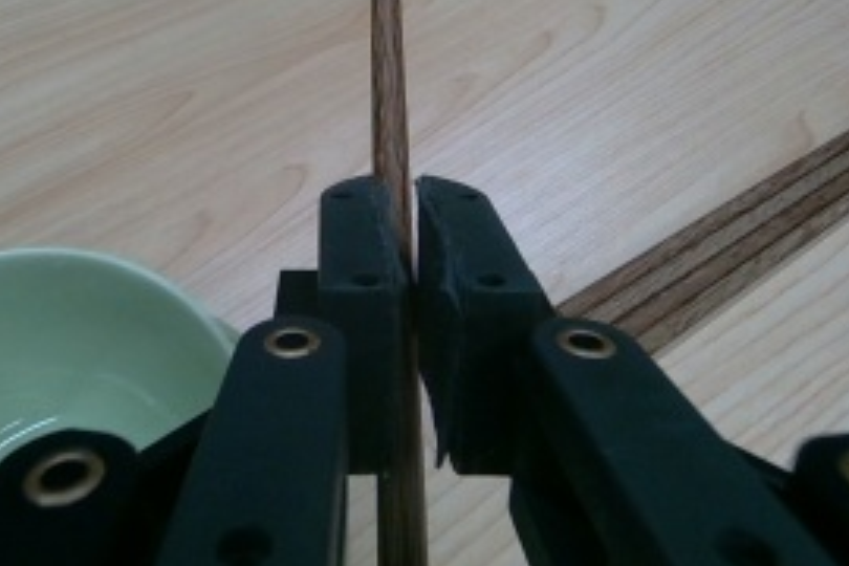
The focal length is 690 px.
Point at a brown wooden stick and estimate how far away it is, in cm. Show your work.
Position in the image: (702, 265)
Edge pixels: (774, 173), (814, 237)
Size in pixels = √((814 - 774)² + (237 - 173)²) = 75 px
Actual size ≈ 2.7 cm
Depth = focal length · actual size / size in pixels = 690 · 2.7 / 75 = 24.8 cm
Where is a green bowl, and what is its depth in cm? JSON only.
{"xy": [45, 341], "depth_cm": 18.2}
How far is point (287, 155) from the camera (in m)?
0.274
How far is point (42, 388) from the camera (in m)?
0.188
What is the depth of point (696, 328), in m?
0.226
